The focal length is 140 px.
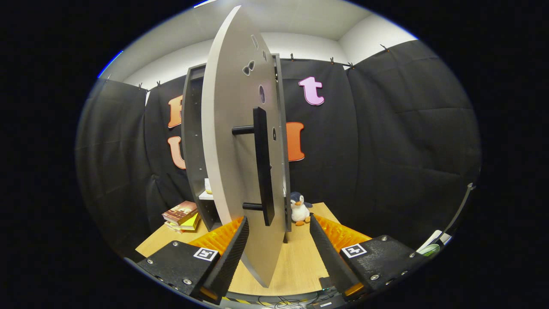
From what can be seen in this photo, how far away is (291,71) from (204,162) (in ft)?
3.17

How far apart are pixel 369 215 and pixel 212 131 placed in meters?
1.21

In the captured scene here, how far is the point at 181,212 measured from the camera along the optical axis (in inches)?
25.09

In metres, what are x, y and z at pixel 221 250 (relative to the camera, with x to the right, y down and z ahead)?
(-0.044, 0.082, 0.081)

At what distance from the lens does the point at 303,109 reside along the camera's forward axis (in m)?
0.94

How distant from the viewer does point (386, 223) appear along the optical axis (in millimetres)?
674

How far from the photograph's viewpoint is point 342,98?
92.8 cm

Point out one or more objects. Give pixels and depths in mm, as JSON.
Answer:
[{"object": "tabletop", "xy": [296, 262], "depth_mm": 425}, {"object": "shoe cabinet", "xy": [194, 141], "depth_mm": 498}]

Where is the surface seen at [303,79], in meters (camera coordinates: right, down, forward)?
(0.199, -0.714, 0.903)

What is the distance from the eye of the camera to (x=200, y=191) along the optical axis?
513 millimetres

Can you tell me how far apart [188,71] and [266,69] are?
0.37 m

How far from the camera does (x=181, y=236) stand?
528 millimetres

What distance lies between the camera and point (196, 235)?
1.875ft

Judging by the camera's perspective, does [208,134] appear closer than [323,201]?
Yes

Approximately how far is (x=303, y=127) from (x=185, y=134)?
2.481 ft

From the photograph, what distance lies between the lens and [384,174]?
2.488ft

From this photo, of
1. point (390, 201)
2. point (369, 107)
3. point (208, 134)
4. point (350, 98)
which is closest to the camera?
point (208, 134)

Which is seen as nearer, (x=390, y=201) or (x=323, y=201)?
(x=390, y=201)
